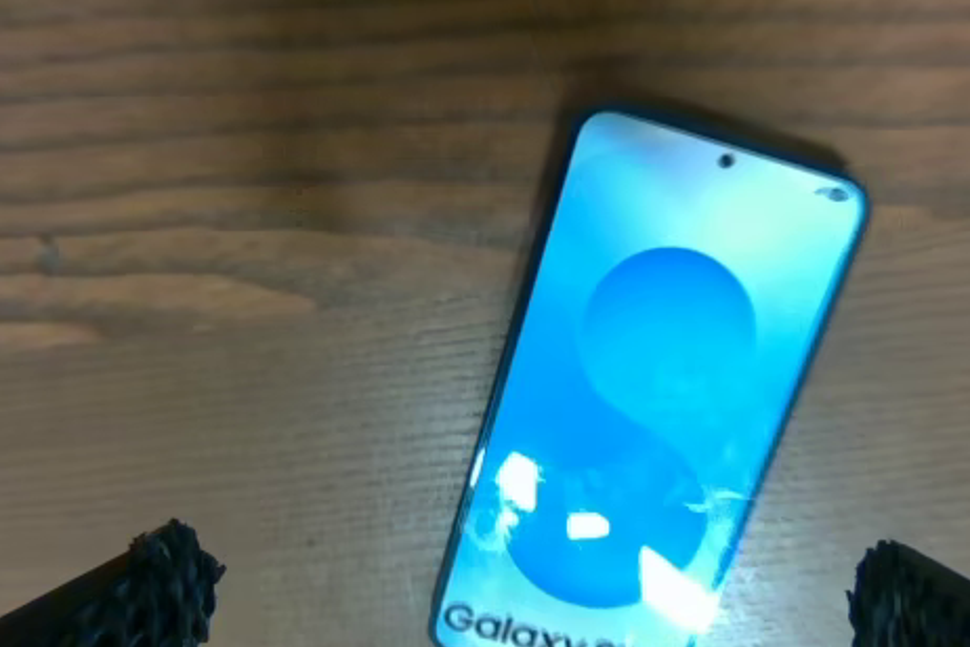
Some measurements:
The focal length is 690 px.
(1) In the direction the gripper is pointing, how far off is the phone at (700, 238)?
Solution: Roughly 88 mm ahead of the tips.
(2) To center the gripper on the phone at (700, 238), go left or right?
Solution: Should be right.
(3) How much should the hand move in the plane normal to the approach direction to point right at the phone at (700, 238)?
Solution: Go 41 mm to the right and 22 mm up.
